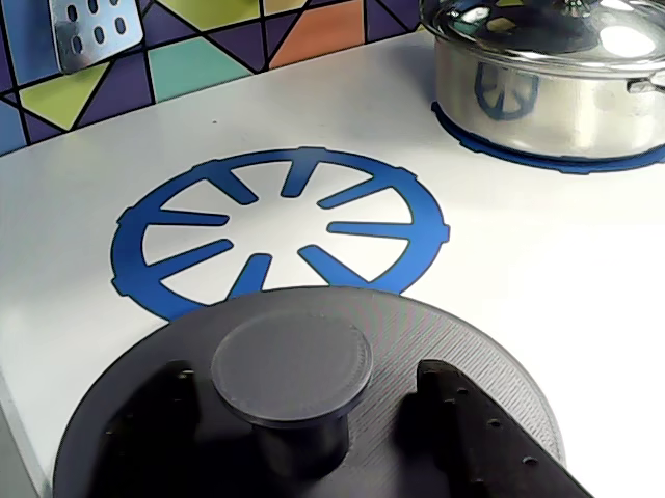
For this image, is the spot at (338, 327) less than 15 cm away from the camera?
yes
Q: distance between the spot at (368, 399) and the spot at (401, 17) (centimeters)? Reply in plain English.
Between the spot at (368, 399) and the spot at (401, 17), the distance is 26.4 cm.
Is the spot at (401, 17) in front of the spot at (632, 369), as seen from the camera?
no
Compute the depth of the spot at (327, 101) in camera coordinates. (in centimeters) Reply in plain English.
In camera coordinates, the spot at (327, 101) has a depth of 27.7 cm.
